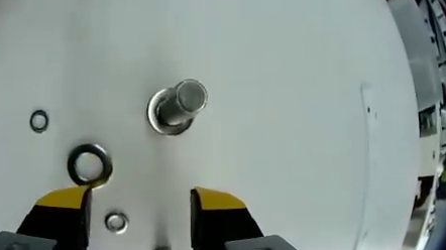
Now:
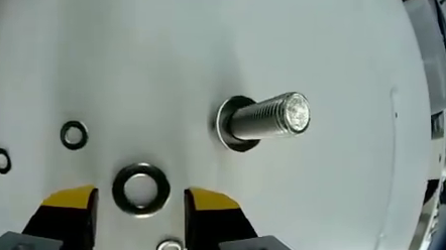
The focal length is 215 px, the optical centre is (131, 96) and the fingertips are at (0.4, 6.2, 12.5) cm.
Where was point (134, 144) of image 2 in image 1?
[84, 129]
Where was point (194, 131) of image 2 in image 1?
[130, 118]
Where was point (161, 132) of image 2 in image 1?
[105, 119]
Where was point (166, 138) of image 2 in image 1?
[110, 124]
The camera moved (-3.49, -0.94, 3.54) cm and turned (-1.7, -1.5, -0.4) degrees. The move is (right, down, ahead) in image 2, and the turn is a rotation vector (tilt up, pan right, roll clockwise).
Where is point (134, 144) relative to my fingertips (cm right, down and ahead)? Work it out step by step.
Same point in image 1: (84, 129)
Lens distortion: small
Corrected for the turn = (84, 129) rotated by (1.7, 1.5, 0.4) degrees = (90, 122)
Parallax in x = 90 − 134 = -44 px
Pixels from centre = 90 − 131 = -41 px
Depth = (focal length × move right − pixels from centre × move ahead) ÷ parallax = (215 × (-3.49) − (-41) × 3.54) ÷ (-44) = (-750.35 − (-145.14)) ÷ (-44) = -605.21 ÷ (-44) = 13.8 cm
Right of the camera = (x − centre x) × depth ÷ focal length = (134 − 131) × 13.8 ÷ 215 = 0.2 cm
Down from the camera = (y − centre y) × depth ÷ focal length = (144 − 96) × 13.8 ÷ 215 = 3.1 cm
From the fingertips = (right, down, depth) − fingertips = (0.2, 3.1, 13.8) − (0.4, 6.2, 12.5) = (-0.2, -3.1, 1.3) cm
Would the fingertips close on that exact spot? no
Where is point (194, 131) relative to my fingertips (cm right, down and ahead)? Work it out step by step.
Same point in image 1: (130, 118)
Lens distortion: small
Corrected for the turn = (130, 118) rotated by (1.7, 1.5, 0.4) degrees = (135, 112)
Parallax in x = 135 − 194 = -59 px
Pixels from centre = 135 − 131 = 4 px
Depth = (focal length × move right − pixels from centre × move ahead) ÷ parallax = (215 × (-3.49) − 4 × 3.54) ÷ (-59) = (-750.35 − 14.16) ÷ (-59) = -764.51 ÷ (-59) = 13.0 cm
Right of the camera ≈ 3.9 cm
Down from the camera ≈ 2.2 cm
From the fingertips = (right, down, depth) − fingertips = (3.9, 2.2, 13.0) − (0.4, 6.2, 12.5) = (3.5, -4.0, 0.5) cm
Would the fingertips close on that exact spot? no
